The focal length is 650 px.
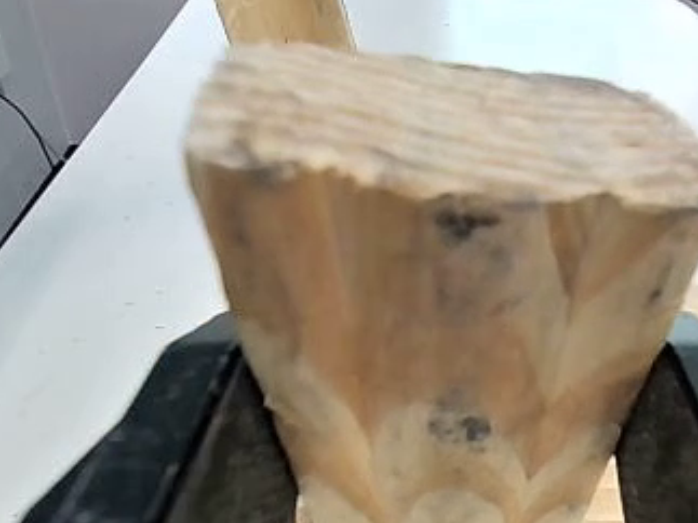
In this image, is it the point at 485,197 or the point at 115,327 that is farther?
the point at 115,327

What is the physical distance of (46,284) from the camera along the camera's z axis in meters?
0.42

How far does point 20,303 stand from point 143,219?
0.326 ft

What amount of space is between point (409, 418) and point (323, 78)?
35mm

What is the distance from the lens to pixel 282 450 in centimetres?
7.8

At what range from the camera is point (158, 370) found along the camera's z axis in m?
0.07

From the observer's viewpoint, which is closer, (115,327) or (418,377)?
(418,377)

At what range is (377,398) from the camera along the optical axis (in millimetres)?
67

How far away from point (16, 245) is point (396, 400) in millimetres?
449

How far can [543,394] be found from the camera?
6.5 cm

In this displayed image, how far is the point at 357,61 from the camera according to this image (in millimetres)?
68

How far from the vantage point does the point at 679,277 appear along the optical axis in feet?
0.19

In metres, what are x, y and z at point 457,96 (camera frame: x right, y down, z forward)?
(0.011, -0.016, 0.063)

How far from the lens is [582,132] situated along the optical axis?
5.9 centimetres

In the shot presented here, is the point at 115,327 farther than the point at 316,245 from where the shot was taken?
Yes

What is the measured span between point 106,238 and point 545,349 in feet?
1.44

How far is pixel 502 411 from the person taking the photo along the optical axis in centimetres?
6.6

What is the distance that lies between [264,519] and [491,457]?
2.6 cm

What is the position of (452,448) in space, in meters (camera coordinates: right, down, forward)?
(0.011, 0.021, 0.070)

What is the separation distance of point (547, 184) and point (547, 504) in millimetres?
46

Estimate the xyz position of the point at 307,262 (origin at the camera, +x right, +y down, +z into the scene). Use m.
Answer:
(-0.004, 0.000, 0.060)
